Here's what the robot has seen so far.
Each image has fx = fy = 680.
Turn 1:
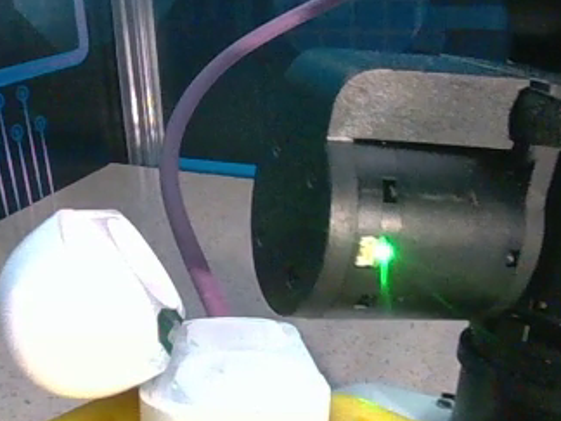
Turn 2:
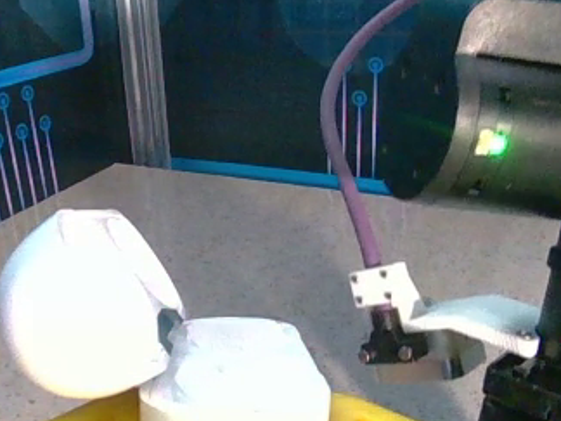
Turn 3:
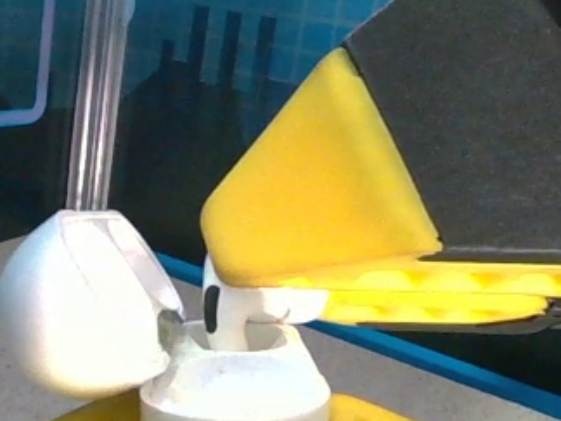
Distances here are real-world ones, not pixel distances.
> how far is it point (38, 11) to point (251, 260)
about 71.3 cm
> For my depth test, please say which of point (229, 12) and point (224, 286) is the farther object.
point (229, 12)
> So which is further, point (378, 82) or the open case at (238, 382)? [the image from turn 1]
point (378, 82)
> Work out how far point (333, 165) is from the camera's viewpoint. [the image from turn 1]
about 15.4 cm
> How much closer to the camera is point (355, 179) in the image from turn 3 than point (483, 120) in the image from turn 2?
9.9 cm
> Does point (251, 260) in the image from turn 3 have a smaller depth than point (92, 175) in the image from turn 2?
yes
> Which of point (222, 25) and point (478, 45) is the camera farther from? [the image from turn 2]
point (222, 25)
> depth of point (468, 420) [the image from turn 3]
about 58.3 cm
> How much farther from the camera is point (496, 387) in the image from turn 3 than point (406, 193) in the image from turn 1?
51.7 cm
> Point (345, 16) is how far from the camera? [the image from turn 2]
about 75.9 cm
